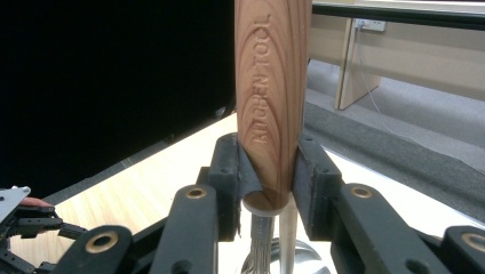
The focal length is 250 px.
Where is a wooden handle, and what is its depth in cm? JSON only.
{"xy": [271, 19], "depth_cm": 7.7}
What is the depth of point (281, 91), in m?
0.084
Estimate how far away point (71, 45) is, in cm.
82.3
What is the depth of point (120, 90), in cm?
101.5
